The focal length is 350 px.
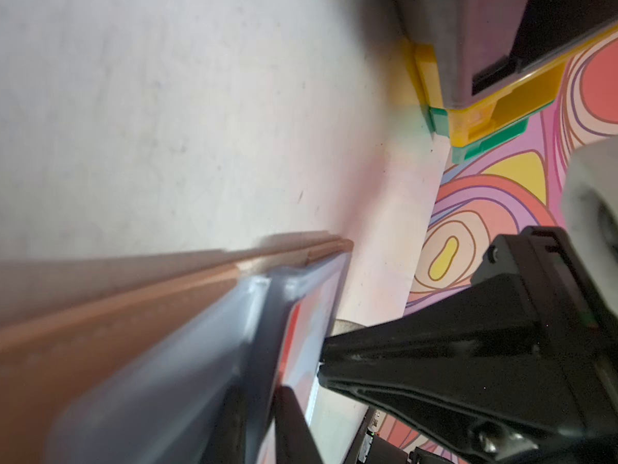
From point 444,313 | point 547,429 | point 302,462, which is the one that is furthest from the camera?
point 444,313

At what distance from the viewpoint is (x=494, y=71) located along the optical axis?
155 millimetres

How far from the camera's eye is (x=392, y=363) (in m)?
0.139

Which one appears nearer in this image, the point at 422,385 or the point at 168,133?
the point at 168,133

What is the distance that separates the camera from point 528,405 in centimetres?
12.2

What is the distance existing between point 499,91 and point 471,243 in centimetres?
64.2

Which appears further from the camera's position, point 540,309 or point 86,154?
point 540,309

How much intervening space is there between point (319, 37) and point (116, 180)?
60mm

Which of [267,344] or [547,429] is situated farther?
[547,429]

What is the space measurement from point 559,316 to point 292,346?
98 millimetres

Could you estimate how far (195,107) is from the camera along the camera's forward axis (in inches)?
2.06

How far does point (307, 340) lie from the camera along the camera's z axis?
0.121m

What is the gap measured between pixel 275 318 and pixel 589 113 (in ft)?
2.694

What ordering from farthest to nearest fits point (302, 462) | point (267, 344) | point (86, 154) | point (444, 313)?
point (444, 313)
point (267, 344)
point (302, 462)
point (86, 154)

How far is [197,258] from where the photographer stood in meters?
0.066

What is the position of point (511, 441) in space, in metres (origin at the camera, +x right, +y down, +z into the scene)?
(0.071, 0.071, 0.142)

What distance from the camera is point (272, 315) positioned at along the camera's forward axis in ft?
0.309

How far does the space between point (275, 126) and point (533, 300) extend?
0.386 ft

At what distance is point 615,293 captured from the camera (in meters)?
0.091

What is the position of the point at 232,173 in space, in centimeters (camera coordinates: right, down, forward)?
(-1.6, -1.1, 6.7)

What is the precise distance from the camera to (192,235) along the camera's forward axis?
0.062m

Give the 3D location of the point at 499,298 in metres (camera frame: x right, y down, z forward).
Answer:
(0.069, 0.023, 0.142)

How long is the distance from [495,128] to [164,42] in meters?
0.285
